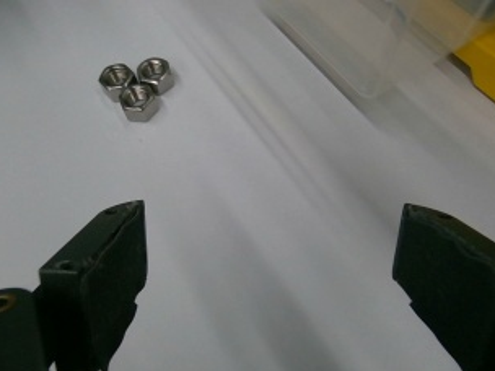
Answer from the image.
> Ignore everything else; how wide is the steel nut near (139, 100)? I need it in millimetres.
23 millimetres
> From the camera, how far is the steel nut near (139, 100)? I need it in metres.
0.229 metres
